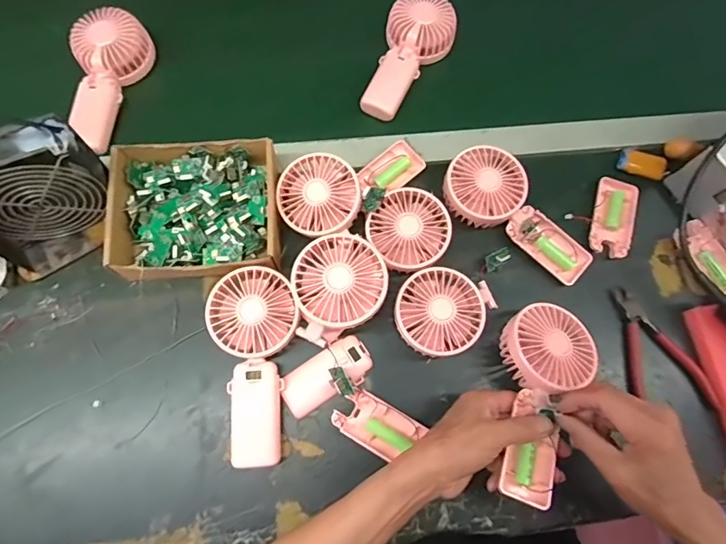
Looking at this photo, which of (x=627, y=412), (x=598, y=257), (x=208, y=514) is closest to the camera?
(x=627, y=412)

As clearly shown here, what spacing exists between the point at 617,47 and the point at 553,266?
0.84 m

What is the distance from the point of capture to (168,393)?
17.54 inches

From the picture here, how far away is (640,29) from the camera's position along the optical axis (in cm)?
95.7

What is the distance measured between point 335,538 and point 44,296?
1.236ft

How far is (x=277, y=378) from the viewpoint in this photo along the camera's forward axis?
16.86 inches

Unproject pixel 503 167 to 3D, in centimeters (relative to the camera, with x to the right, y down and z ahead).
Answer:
(15.9, -11.8, 50.3)

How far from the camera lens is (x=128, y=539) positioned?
0.40m

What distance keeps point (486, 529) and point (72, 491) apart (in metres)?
0.39

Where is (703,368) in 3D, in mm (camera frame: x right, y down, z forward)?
(353, 101, 461)

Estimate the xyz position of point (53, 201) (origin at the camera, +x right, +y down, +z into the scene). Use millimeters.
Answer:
(-298, -68, 428)

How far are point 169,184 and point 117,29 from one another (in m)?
0.20

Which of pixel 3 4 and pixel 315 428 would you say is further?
pixel 3 4

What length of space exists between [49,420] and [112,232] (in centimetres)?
19.1

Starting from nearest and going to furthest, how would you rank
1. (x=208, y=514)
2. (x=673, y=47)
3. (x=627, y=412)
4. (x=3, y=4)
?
(x=627, y=412), (x=208, y=514), (x=3, y=4), (x=673, y=47)

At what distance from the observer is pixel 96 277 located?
18.48 inches

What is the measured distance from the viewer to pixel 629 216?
1.675ft

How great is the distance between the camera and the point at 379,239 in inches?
18.61

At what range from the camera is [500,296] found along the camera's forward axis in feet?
1.61

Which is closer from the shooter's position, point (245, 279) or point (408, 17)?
point (245, 279)

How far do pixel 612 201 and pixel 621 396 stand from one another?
0.833 ft

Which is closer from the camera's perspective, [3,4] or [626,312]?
[626,312]

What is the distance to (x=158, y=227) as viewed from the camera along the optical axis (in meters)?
0.47
